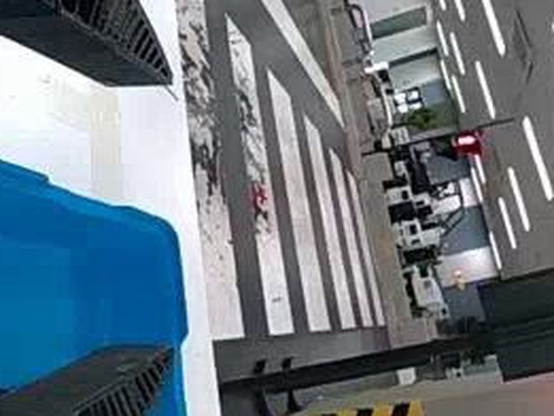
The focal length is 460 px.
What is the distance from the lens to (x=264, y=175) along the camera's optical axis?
3297 millimetres

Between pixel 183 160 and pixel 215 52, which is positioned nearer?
pixel 183 160

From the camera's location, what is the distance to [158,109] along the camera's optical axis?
70.1 cm

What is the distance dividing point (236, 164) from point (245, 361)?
117.4cm

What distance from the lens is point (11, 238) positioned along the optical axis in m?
0.421

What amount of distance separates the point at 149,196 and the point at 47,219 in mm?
221

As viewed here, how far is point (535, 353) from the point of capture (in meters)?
1.455

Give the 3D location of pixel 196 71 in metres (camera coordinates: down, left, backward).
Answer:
(-0.771, 0.441, -2.684)

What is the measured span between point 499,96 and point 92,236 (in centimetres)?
830.2

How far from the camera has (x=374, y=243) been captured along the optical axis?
283.68 inches

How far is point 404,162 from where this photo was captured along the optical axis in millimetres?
9700

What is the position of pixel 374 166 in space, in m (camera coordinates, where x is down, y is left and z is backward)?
(-0.664, -1.581, -7.279)

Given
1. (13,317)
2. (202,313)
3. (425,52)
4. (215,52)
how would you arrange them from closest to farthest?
(13,317) < (202,313) < (215,52) < (425,52)

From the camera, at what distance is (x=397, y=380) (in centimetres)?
618.4

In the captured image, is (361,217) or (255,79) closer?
(255,79)

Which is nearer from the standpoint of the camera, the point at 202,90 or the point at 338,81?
the point at 202,90

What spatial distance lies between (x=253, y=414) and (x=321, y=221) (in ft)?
7.914

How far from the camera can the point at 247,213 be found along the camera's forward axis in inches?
112.79

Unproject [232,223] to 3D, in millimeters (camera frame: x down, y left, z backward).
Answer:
(90, 237, -2635)

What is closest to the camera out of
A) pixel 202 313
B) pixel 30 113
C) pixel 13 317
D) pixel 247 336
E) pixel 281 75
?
pixel 13 317

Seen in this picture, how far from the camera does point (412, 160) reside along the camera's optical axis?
9685 mm

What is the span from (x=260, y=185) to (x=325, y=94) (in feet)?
12.099

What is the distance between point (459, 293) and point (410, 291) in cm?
377.6
